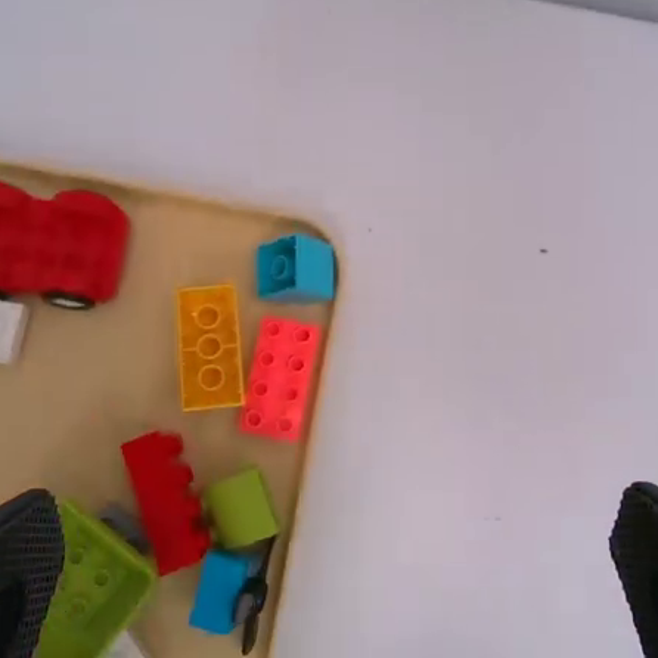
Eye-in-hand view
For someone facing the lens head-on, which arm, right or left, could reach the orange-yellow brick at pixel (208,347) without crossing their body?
Right.
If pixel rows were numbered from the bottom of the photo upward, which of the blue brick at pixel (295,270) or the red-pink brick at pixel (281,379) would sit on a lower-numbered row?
The red-pink brick.
